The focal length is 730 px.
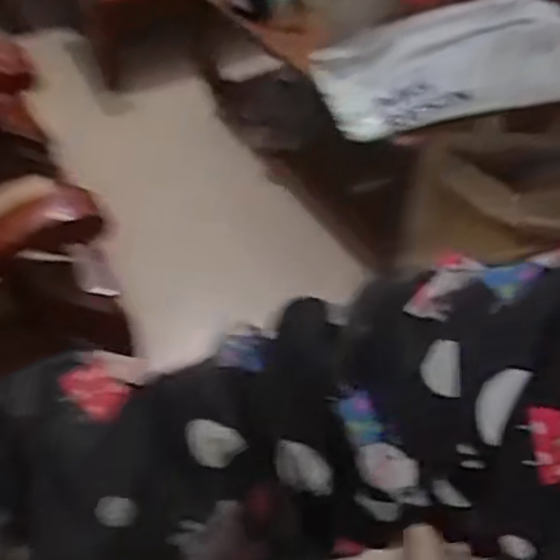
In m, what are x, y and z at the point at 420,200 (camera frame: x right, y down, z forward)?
(0.279, -0.157, 1.440)

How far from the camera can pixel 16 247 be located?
1235 mm

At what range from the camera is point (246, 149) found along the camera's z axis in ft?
6.970

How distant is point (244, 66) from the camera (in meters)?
2.717

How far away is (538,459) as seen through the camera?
295 mm

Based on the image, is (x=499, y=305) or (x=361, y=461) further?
(x=361, y=461)

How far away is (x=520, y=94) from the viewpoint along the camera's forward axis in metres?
1.430

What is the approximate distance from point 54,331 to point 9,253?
0.253 m

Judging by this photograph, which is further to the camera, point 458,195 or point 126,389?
point 458,195

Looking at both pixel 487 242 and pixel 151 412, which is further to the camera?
pixel 487 242

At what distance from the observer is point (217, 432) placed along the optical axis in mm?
331

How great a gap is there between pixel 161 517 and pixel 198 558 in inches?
1.25

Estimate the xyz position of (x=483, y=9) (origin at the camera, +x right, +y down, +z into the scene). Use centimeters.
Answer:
(46.3, -61.5, 165.1)

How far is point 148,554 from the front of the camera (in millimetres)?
332

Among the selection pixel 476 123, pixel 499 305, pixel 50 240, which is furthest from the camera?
pixel 476 123

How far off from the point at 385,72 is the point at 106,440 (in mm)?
1298

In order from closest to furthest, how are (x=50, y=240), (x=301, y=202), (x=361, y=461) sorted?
(x=361, y=461), (x=50, y=240), (x=301, y=202)

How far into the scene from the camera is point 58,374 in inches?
14.15

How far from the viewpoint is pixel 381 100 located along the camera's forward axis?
1420mm

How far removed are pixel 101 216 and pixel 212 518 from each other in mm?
955

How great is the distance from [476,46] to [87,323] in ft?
3.249

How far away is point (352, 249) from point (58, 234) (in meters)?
1.252

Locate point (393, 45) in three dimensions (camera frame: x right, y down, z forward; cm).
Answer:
(24.0, -49.8, 154.0)
